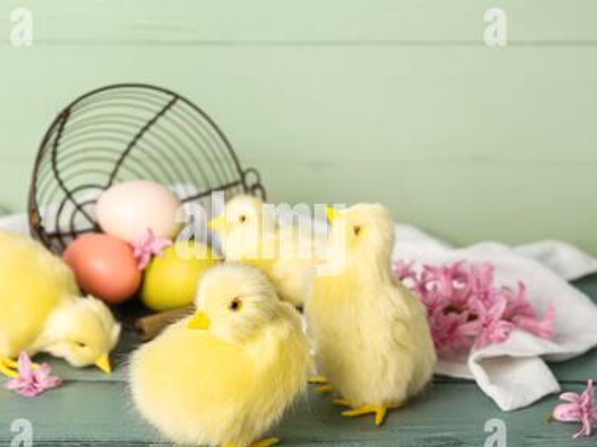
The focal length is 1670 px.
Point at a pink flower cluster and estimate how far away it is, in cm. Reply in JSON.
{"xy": [471, 305], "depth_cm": 103.4}
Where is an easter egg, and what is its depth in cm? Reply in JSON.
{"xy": [138, 210], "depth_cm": 109.5}
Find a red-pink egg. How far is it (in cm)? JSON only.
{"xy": [103, 267], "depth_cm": 107.5}
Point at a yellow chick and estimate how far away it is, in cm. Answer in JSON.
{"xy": [368, 318], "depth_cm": 92.7}
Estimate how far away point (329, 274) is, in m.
0.942
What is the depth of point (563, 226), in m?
1.297
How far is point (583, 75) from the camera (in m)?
1.247
